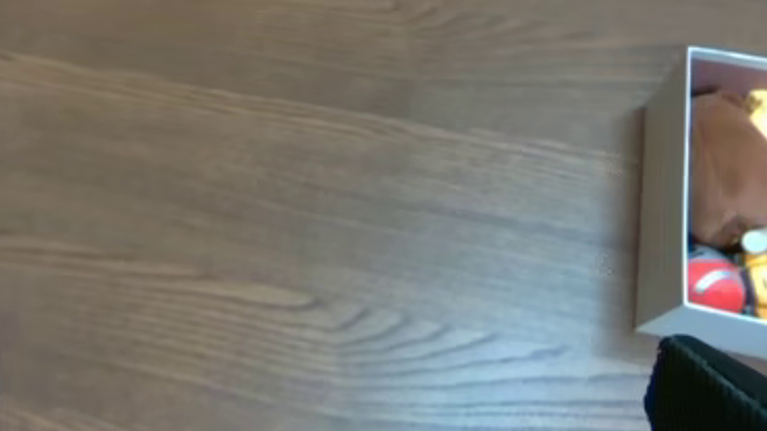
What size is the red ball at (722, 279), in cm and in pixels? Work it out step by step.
True size ~ 3.9 cm
Edge pixels: (686, 275), (744, 282)
Size in the image = sqrt((744 - 686)**2 + (282 - 275)**2) = 58 px
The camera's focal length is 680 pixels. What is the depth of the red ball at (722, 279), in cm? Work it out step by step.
Distance from the camera = focal length * true size / size in the image = 680 * 3.9 / 58 = 45.7 cm
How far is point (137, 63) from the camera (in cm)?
61.9
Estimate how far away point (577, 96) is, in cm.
57.6
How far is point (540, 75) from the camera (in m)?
0.587
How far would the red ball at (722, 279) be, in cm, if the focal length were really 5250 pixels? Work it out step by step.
Distance from the camera = focal length * true size / size in the image = 5250 * 3.9 / 58 = 353.0 cm
